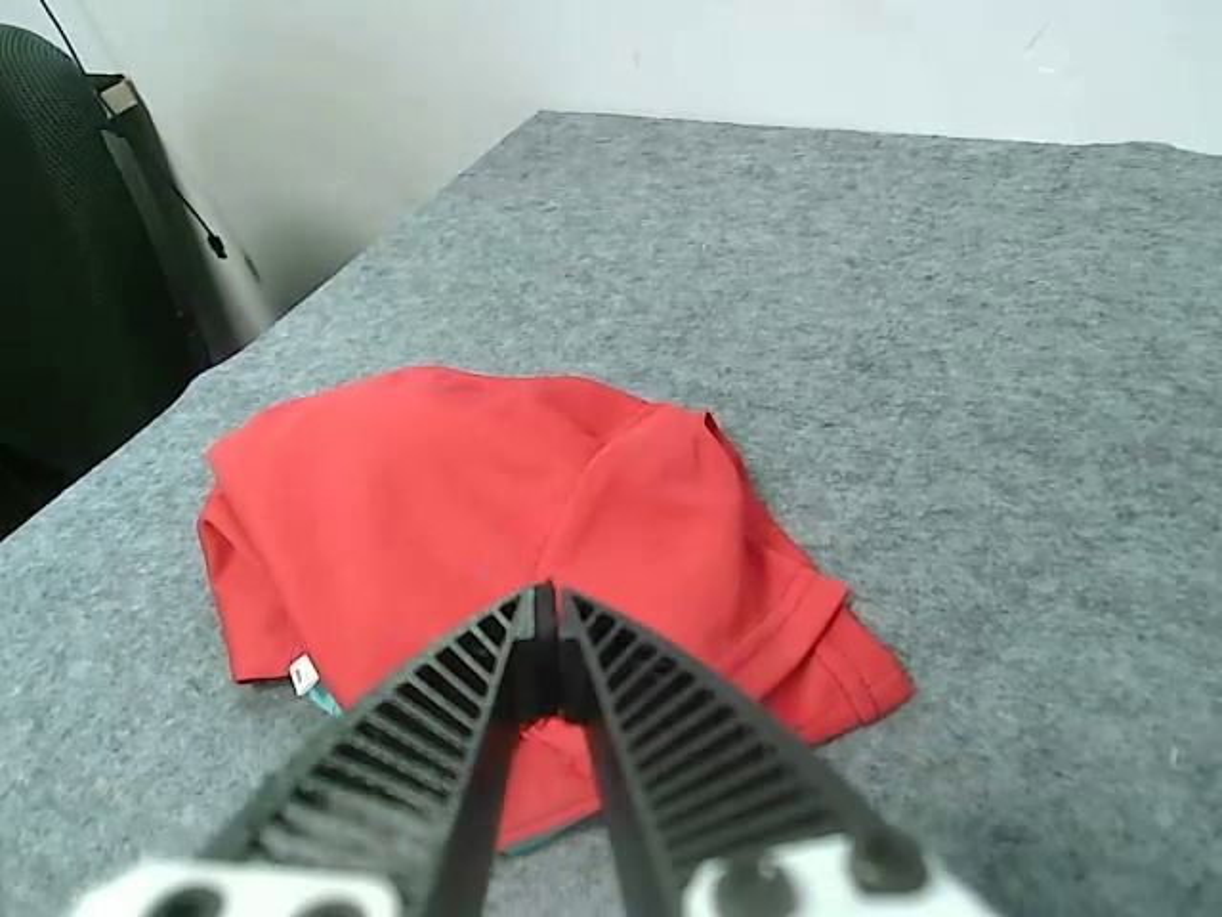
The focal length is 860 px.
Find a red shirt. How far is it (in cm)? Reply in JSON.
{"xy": [480, 499], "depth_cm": 28.1}
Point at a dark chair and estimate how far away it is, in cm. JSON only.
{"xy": [79, 287], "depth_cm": 53.3}
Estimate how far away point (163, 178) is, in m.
0.940
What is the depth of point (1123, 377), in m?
0.321
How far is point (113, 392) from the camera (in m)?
0.581
